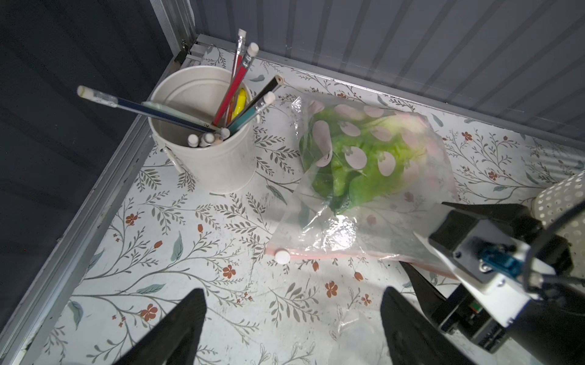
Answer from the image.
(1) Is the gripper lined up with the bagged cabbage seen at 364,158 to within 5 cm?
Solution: No.
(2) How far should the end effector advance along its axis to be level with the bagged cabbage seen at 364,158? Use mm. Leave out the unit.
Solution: 142
